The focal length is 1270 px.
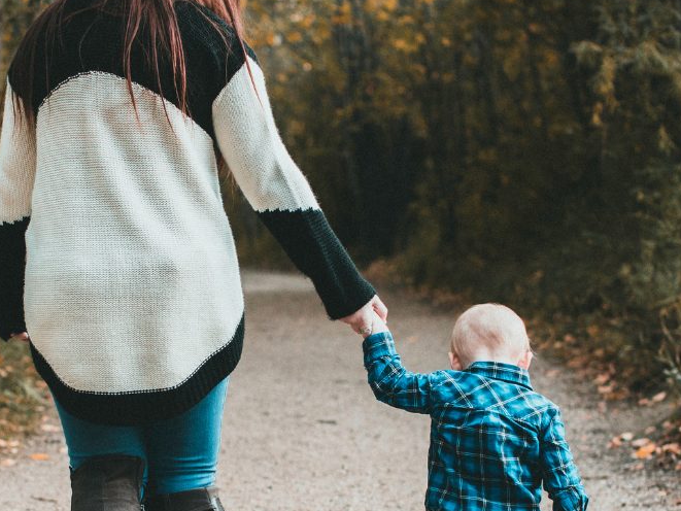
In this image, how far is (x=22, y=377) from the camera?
26.3 feet

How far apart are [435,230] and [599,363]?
426 inches

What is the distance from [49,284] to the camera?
301cm

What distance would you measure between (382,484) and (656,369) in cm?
255

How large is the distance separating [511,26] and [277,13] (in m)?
7.59

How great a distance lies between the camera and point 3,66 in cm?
1376

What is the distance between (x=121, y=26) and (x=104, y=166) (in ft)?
1.12

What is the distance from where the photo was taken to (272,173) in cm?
313

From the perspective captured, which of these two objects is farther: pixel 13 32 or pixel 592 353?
pixel 13 32

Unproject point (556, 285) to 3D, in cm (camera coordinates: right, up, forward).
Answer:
(201, -29, 1191)

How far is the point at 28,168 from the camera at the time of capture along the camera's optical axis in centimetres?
323

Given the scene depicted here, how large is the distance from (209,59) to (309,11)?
17718 millimetres

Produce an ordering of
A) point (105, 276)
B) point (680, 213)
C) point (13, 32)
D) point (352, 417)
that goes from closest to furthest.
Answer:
point (105, 276) → point (352, 417) → point (680, 213) → point (13, 32)

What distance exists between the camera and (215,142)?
125 inches

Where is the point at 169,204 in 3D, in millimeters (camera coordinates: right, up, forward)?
(-415, 123, 3056)

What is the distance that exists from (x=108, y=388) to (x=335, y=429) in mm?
4521

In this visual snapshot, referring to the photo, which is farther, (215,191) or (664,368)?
(664,368)

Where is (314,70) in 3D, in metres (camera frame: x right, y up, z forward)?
(-0.57, 3.99, 27.54)

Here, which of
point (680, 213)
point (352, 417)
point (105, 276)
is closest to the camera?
point (105, 276)

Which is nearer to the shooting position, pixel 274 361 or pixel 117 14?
pixel 117 14

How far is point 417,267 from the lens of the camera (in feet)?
62.5

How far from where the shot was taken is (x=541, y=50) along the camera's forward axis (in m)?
15.1

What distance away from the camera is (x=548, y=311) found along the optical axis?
1159cm
